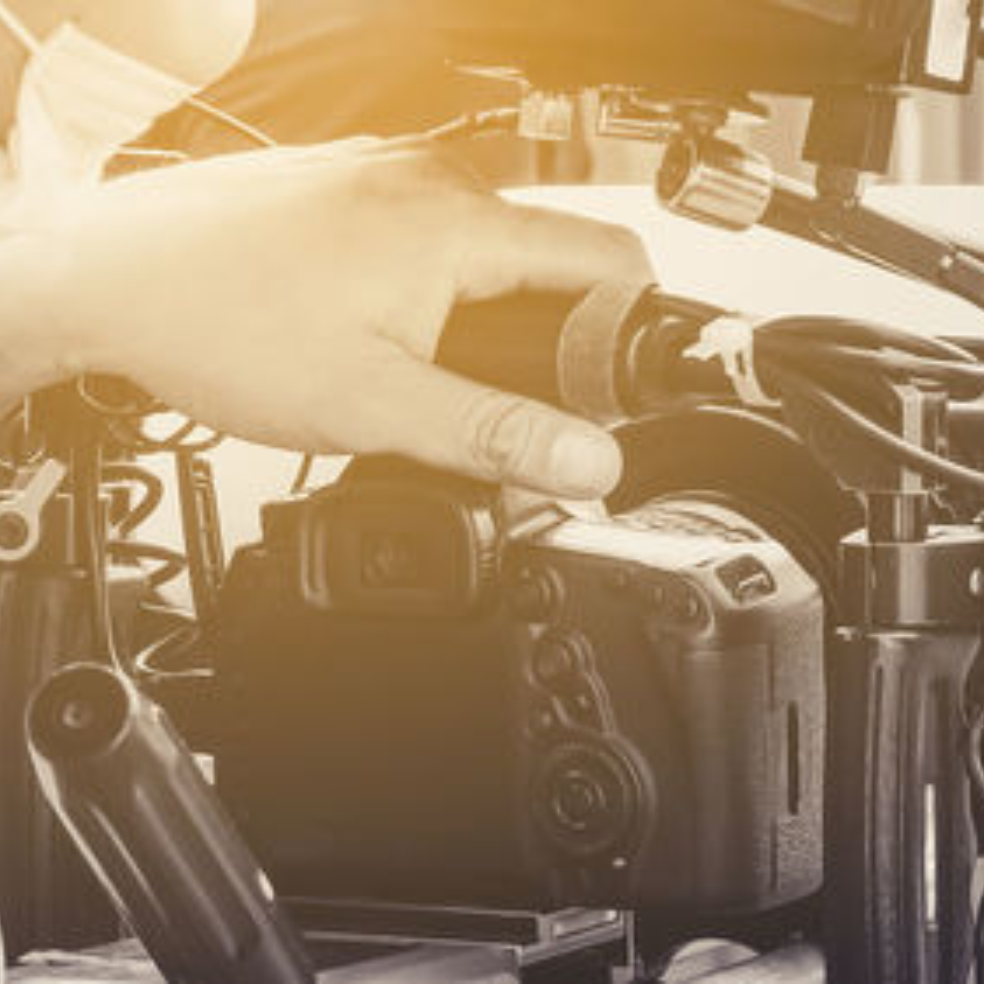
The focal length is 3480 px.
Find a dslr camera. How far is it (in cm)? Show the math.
Location: (520, 702)
Endpoints: (218, 667), (821, 737)
Span in pixels = √((821 − 218)² + (737 − 667)²) = 607 px
Real span ≈ 15.5 cm
Depth = focal length × real span / span in pixels = 3480 × 15.5 / 607 = 88.9 cm
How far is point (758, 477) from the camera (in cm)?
103.9
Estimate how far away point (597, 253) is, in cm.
82.8
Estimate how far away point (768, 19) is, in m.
0.769
